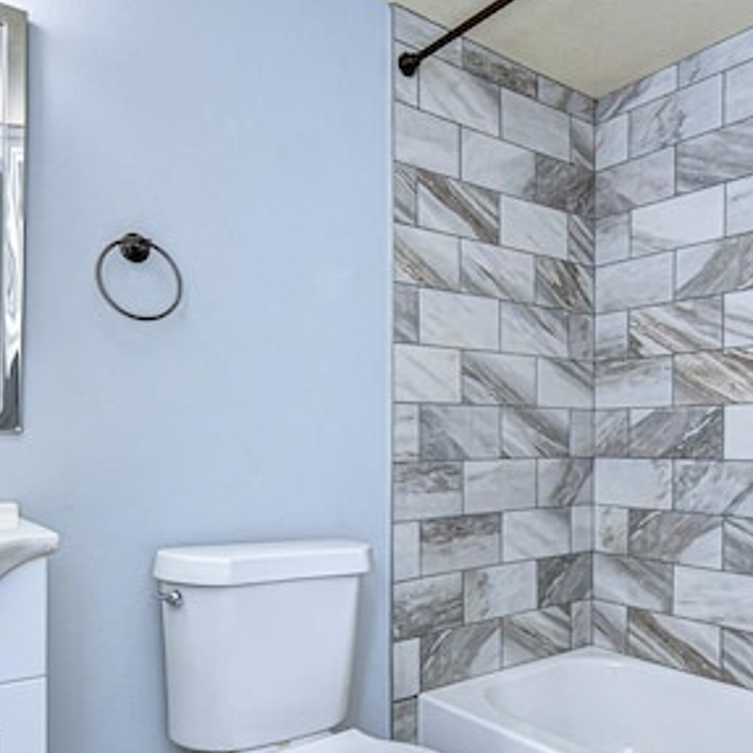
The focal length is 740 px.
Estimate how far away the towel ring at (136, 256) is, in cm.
161.6
